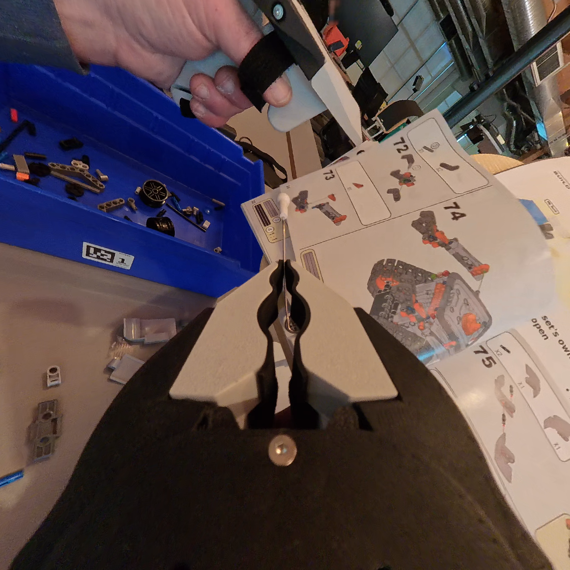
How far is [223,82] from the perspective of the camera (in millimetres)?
184

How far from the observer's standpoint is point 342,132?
7.180 feet

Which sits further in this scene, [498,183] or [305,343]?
[498,183]

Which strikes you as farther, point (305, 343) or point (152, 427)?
point (305, 343)

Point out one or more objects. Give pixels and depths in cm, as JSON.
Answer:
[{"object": "instruction booklet", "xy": [401, 246], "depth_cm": 15.6}]

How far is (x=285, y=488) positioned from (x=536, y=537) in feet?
0.579

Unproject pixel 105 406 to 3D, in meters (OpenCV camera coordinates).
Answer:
(-0.157, 0.106, 0.209)

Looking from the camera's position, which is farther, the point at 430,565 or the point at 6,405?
the point at 6,405

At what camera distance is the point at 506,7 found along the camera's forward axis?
3.329 meters

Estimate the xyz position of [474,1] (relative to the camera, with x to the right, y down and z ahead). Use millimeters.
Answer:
(3249, -4862, 4099)

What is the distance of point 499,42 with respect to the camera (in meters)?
4.529

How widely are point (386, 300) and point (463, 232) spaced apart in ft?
0.223

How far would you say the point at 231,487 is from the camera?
0.145ft

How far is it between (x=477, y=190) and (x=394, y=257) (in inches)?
2.92

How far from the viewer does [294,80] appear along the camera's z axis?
17.4cm

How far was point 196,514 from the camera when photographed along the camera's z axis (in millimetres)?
41

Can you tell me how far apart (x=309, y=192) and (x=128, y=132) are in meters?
0.289

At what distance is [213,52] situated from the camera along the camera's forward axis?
0.175 m
